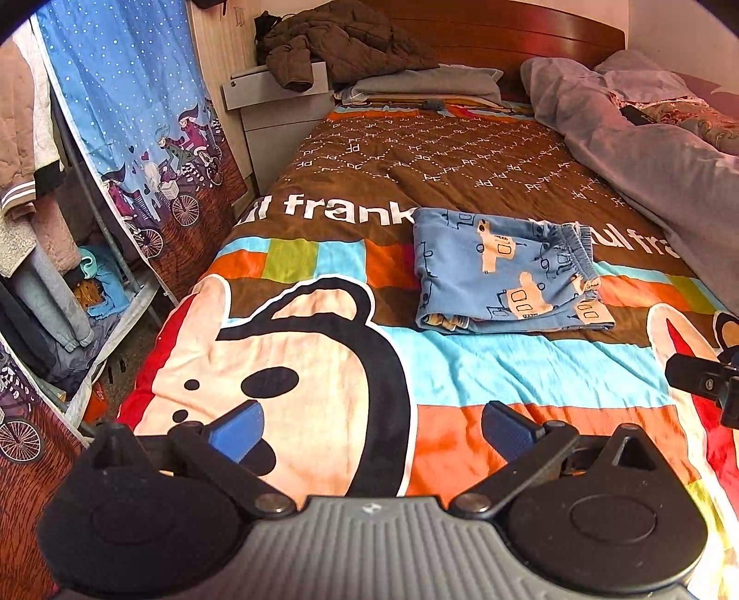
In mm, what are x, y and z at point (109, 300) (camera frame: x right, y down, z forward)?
(-763, -57, 773)

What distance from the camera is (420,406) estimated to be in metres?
0.270

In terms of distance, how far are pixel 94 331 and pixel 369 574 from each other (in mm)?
961

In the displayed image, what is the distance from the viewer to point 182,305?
34.9 cm

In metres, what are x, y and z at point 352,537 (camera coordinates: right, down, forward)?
(-0.004, 0.038, 0.051)

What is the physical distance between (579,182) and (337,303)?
0.610m

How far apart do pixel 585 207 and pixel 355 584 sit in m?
0.665

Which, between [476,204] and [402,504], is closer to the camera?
[402,504]

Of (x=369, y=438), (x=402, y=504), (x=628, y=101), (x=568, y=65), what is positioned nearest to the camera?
(x=402, y=504)

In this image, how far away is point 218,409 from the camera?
253 mm

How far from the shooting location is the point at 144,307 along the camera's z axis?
2.704ft

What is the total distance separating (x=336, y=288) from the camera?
1.237 ft

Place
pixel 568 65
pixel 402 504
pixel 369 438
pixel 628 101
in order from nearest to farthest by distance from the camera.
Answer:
pixel 402 504, pixel 369 438, pixel 628 101, pixel 568 65

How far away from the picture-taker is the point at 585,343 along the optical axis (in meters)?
0.310

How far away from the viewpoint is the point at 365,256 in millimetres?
426

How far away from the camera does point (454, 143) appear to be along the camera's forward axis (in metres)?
0.765

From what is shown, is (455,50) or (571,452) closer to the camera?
(571,452)

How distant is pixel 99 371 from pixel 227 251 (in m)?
0.602

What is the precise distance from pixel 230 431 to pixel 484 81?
1553 mm

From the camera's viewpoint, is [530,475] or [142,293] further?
[142,293]

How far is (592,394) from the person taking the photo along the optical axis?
10.45 inches

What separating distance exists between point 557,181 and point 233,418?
72.6cm

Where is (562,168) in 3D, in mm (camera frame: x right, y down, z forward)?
(441, -355, 657)
